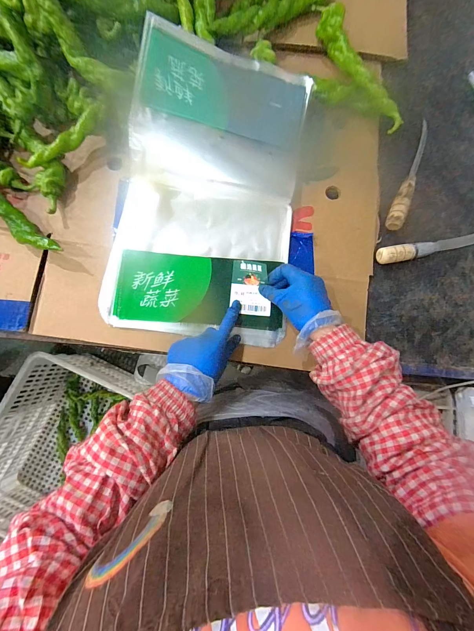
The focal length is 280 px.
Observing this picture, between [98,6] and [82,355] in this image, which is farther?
[82,355]

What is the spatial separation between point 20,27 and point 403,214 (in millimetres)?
557

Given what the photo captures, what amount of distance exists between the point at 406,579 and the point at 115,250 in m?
0.45

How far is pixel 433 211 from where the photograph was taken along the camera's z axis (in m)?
0.43

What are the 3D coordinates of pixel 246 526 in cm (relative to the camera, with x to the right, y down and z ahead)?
(0.6, 13.1, 17.1)

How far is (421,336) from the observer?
0.41 metres

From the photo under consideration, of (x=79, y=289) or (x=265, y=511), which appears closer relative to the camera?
(x=265, y=511)

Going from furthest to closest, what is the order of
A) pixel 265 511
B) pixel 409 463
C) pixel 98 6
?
pixel 98 6 > pixel 409 463 > pixel 265 511

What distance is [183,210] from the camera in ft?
1.34

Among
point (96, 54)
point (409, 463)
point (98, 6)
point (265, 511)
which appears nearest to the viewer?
point (265, 511)

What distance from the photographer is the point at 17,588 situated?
0.634 ft

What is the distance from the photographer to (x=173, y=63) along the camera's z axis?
377 millimetres

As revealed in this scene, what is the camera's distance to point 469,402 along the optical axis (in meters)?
0.39

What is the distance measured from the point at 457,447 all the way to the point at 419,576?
0.16m

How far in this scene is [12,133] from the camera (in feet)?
1.31

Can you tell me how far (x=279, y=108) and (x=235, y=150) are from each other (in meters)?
0.09

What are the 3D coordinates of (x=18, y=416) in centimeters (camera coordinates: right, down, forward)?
(-80.6, 37.5, 101.9)

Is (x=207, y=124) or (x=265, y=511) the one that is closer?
(x=265, y=511)

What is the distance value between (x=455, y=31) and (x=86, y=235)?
68.5 centimetres

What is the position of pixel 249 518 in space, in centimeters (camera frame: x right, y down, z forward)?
(0.8, 13.0, 17.6)

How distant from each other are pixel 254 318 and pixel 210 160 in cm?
23.9

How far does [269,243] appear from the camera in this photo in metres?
0.40

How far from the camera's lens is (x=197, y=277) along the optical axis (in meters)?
0.41
